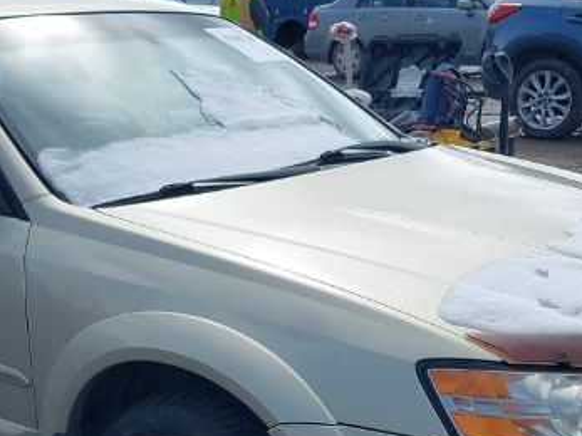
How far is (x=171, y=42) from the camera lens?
13.0 feet

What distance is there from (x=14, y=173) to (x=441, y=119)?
4.40m

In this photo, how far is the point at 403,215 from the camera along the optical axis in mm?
3131

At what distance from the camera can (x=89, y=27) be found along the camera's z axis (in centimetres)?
380

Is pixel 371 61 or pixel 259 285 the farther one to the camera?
pixel 371 61

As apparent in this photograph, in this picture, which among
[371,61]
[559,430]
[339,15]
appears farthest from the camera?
[339,15]

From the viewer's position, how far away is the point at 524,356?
242 cm

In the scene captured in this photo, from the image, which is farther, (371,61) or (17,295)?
(371,61)

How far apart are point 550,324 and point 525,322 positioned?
2.1 inches

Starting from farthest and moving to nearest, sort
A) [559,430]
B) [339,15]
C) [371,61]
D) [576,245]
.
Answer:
[339,15]
[371,61]
[576,245]
[559,430]

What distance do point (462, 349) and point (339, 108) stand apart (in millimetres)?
1906

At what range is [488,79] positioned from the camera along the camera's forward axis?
9107 mm

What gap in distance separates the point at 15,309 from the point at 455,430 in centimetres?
125

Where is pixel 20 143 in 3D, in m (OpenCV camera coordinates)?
(-0.72, -0.20, 3.24)

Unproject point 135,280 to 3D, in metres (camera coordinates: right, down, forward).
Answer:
(-0.37, 0.15, 2.84)

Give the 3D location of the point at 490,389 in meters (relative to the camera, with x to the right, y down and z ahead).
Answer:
(0.39, 0.34, 2.40)

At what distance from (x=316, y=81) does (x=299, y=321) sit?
194 cm

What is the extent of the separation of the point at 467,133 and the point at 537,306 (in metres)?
4.53

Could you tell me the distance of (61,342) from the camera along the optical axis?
296 centimetres

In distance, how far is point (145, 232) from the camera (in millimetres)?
2912

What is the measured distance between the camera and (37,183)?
3.15 m

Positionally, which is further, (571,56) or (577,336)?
(571,56)

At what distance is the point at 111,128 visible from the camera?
3.42 metres
